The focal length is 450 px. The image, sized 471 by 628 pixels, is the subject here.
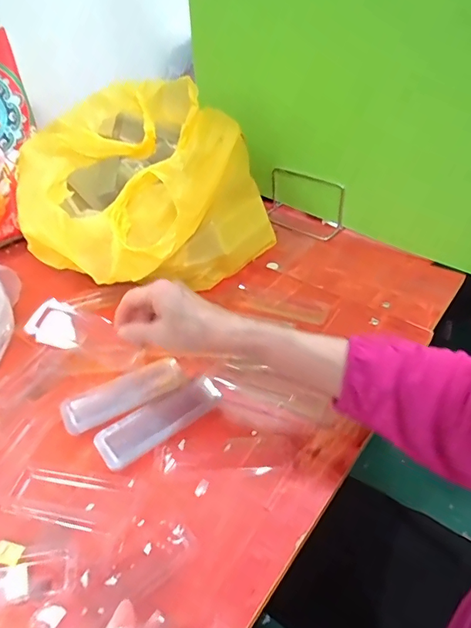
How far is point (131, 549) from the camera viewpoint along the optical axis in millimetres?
396

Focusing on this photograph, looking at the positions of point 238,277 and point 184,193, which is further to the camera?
point 238,277

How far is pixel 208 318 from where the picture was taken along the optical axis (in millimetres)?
445

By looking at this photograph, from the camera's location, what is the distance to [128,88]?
629 millimetres

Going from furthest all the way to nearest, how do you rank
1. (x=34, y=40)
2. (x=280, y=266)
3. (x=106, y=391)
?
(x=34, y=40)
(x=280, y=266)
(x=106, y=391)

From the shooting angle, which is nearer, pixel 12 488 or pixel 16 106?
pixel 12 488

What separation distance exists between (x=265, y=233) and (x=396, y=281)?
22.5 centimetres

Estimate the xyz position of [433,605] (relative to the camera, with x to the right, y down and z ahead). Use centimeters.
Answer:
(23.4, 34.5, 52.8)

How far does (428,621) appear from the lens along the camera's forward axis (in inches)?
20.73

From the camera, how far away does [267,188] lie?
88.7 centimetres

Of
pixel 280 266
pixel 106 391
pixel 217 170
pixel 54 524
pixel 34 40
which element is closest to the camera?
pixel 54 524

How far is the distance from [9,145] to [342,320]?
628 millimetres

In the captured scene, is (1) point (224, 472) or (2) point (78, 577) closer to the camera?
(2) point (78, 577)

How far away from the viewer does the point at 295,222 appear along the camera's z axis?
852mm

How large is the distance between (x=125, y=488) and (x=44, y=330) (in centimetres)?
19.8

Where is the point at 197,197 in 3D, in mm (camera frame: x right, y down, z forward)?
(-51, -156, 595)

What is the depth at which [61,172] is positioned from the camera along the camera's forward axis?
59.4cm

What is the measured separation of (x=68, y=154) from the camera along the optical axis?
607mm

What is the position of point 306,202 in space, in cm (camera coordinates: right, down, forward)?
(12.7, -20.1, 80.2)

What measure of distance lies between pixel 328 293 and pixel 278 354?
264mm

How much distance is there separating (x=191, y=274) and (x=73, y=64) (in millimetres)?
1045

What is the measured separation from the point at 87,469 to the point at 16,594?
11.7 cm

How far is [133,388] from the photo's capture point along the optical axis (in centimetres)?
51.9
